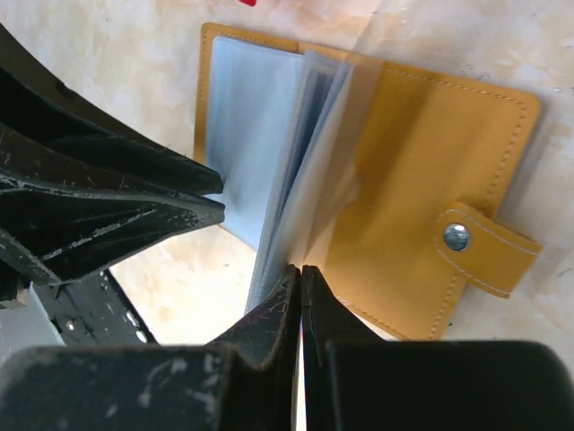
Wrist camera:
<question>Find the depth of the spot at (176, 99). In mm, please.</question>
<answer>234 mm</answer>
<question>Find the depth of the spot at (156, 169). In mm, please.</question>
<answer>192 mm</answer>
<question>Find the depth of the spot at (161, 66). In mm, please.</question>
<answer>237 mm</answer>
<question>Find the depth of the spot at (559, 140). In mm, please.</question>
<answer>120 mm</answer>
